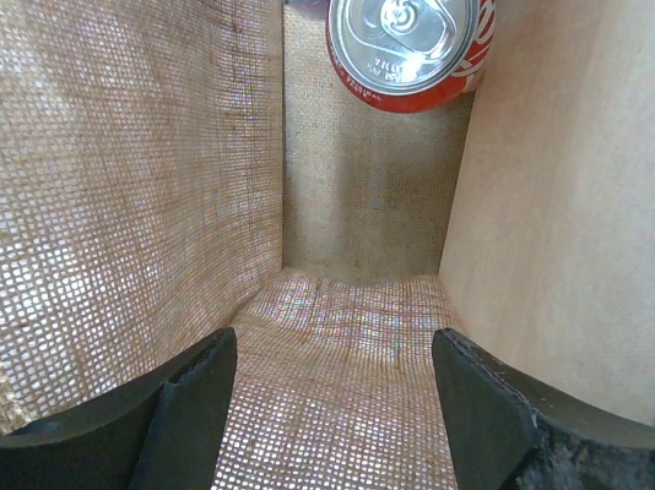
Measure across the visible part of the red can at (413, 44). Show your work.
Actual size ≈ 6.0 cm
Opposite edges: (328, 44), (490, 44)
Apparent size = 490 - 328 = 162 px
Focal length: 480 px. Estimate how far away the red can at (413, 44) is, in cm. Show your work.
Depth = focal length × actual size / apparent size = 480 × 6.0 / 162 = 17.8 cm
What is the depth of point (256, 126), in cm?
28.5
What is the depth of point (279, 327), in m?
0.25
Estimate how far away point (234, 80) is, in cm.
26.4
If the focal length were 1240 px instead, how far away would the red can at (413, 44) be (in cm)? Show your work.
Depth = focal length × actual size / apparent size = 1240 × 6.0 / 162 = 45.9 cm
